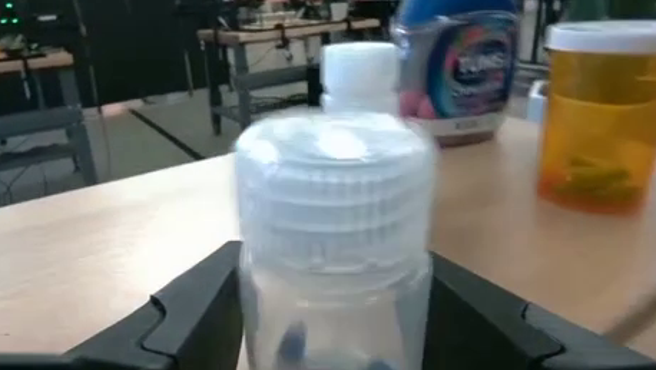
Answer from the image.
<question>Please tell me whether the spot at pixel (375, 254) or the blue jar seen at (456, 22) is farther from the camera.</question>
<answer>the blue jar seen at (456, 22)</answer>
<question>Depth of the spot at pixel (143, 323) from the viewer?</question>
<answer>6.5 cm</answer>
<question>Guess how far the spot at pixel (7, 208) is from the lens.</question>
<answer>20.4 cm</answer>
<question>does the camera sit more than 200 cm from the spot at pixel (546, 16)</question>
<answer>yes</answer>
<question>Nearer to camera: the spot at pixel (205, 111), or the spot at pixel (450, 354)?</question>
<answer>the spot at pixel (450, 354)</answer>
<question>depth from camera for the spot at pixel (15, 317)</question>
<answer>12.9 cm</answer>
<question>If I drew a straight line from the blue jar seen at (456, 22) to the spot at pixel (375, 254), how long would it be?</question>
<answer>19.2 cm</answer>
